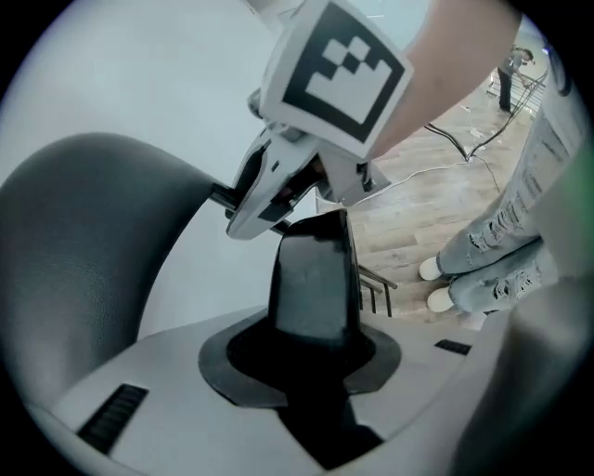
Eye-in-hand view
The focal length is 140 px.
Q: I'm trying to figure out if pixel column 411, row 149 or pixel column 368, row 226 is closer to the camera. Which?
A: Pixel column 368, row 226
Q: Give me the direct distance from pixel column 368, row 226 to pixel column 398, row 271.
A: Approximately 31.9 cm
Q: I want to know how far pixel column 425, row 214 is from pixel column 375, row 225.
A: Approximately 34.9 cm
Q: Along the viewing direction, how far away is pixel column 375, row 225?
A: Approximately 80.4 cm
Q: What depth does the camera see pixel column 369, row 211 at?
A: Approximately 86.1 cm
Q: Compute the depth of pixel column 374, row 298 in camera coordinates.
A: Approximately 59.8 cm
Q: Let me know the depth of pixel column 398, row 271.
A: Approximately 63.4 cm
